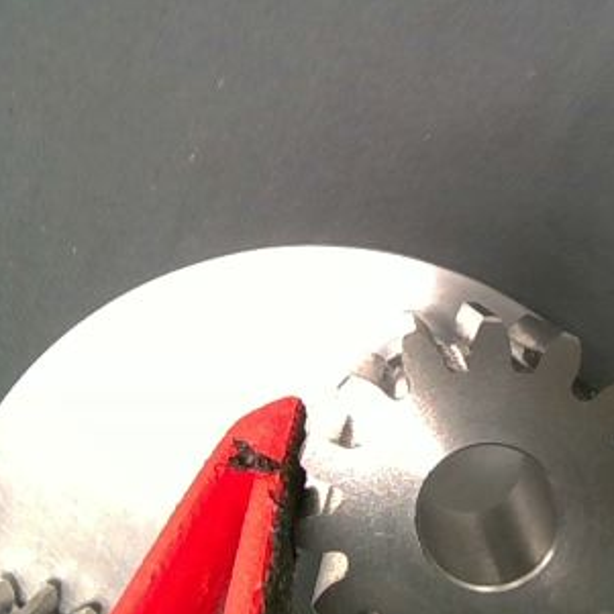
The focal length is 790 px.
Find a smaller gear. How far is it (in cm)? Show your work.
Position in the image: (488, 539)
Endpoints: (343, 405), (612, 611)
Size in the image = √((612 - 343)² + (611 - 405)²) = 339 px
Real size ≈ 3.5 cm
Depth = focal length · real size / size in the image = 790 · 3.5 / 339 = 8.2 cm
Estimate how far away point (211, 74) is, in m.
0.140
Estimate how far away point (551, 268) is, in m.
0.143
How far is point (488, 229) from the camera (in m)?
0.142
